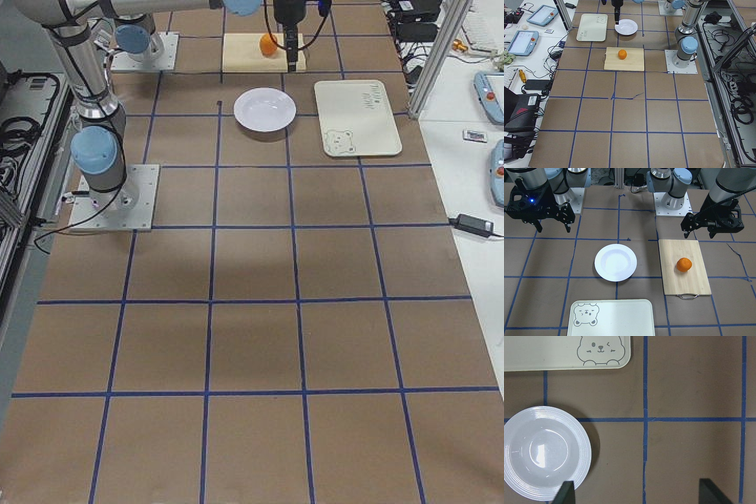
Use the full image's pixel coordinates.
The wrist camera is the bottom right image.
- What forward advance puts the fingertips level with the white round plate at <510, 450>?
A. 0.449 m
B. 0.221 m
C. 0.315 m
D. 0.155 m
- C. 0.315 m
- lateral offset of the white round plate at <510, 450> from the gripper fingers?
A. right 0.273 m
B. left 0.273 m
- B. left 0.273 m
